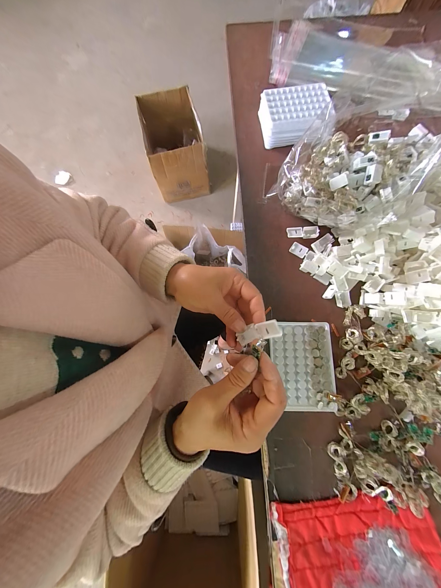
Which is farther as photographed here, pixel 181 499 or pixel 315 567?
pixel 181 499

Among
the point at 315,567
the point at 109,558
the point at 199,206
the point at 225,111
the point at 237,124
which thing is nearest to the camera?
the point at 109,558

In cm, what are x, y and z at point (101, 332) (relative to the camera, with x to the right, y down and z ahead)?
(-12.3, 4.0, 21.2)

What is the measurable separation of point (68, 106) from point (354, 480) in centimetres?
221.4

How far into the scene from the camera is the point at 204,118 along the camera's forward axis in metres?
1.539

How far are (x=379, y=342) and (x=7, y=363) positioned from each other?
1.429 ft

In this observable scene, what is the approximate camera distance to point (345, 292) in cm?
34.1

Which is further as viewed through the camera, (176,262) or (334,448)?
(334,448)

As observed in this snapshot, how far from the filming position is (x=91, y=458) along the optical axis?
0.182m

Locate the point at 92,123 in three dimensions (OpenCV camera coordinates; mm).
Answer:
(-832, -1107, 1331)

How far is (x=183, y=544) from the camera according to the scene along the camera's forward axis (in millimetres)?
756

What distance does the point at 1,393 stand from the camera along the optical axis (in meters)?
0.144

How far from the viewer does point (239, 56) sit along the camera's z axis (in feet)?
1.497

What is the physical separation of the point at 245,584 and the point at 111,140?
2.142m

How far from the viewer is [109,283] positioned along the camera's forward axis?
0.762 ft

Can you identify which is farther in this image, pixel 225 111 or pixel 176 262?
pixel 225 111

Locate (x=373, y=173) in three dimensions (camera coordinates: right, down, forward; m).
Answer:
(0.229, -0.181, 0.307)

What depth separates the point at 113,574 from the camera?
660 millimetres

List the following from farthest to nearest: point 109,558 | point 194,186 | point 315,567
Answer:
1. point 194,186
2. point 315,567
3. point 109,558

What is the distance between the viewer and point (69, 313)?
7.22 inches

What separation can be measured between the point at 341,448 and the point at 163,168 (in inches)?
46.68

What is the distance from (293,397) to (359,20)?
83.7 centimetres

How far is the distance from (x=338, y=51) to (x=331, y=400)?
0.707 meters
